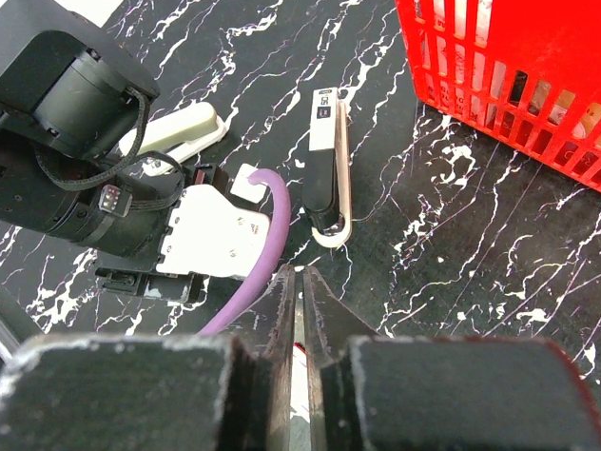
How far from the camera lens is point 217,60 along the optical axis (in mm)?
457

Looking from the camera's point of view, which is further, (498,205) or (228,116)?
(228,116)

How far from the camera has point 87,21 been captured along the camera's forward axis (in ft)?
0.590

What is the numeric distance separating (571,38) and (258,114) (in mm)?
295

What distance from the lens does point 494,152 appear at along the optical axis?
331mm

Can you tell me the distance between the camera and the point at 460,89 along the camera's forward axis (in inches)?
11.74

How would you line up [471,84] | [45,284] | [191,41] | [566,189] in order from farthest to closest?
[191,41] > [45,284] > [566,189] > [471,84]

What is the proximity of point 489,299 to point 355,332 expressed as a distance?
260mm

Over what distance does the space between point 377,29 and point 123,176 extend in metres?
0.313

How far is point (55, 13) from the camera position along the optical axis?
0.535 feet

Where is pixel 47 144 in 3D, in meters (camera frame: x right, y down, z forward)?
(-0.126, -0.040, 0.185)

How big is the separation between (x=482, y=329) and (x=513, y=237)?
81 mm

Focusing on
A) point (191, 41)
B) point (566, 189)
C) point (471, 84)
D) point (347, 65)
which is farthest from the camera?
point (191, 41)

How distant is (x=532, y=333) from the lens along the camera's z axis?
28.2 cm

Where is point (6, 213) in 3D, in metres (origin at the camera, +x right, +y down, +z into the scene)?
(-0.157, -0.006, 0.198)

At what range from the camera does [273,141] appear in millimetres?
399

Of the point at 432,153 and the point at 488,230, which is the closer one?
the point at 488,230

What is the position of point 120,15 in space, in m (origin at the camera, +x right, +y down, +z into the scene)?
(-0.259, -0.302, 0.535)

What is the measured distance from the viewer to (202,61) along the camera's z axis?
46.4cm

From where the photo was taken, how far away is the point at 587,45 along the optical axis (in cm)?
18.7

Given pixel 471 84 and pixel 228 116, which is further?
pixel 228 116

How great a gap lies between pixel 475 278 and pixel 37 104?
315 millimetres

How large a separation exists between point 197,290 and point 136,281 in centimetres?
5.1
